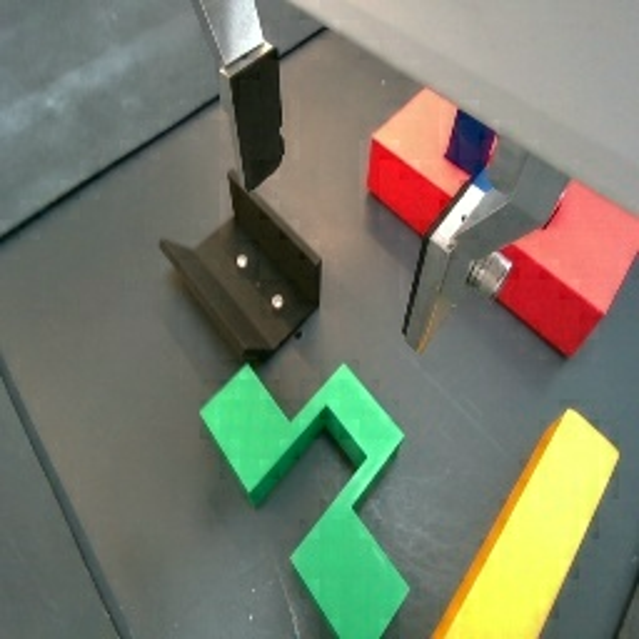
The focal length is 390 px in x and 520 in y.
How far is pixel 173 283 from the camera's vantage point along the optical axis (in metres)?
0.375

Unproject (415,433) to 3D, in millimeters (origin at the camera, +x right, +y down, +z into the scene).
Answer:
(82, 68, 310)

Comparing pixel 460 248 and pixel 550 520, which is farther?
pixel 550 520

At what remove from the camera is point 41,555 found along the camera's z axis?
0.257 m

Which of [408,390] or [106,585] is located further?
[408,390]

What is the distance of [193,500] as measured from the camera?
28.7 centimetres

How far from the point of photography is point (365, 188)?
1.415 ft

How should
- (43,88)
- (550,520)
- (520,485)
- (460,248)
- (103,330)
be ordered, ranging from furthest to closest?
(43,88), (103,330), (520,485), (550,520), (460,248)

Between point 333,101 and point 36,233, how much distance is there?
14.24 inches

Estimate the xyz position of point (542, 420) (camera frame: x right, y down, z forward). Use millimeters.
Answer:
(187, 62, 314)

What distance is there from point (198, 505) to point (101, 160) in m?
0.325

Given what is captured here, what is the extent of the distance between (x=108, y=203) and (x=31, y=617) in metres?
0.300

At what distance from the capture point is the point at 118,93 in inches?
17.49

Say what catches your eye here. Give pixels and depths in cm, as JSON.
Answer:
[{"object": "green block", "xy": [353, 575], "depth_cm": 23.8}]

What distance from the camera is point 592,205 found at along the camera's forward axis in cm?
34.2

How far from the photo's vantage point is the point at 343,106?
498mm

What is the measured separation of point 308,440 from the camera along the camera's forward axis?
29.7 cm

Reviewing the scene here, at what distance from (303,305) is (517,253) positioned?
0.186 m
